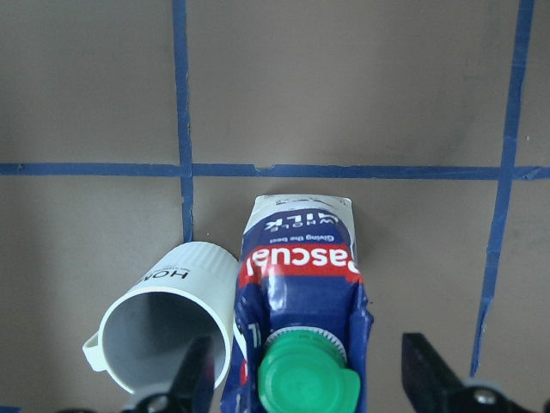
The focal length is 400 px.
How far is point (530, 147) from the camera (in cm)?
29.3
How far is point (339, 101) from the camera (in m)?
0.296
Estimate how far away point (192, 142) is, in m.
0.312
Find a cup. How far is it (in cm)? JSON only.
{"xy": [184, 305], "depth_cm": 33.9}
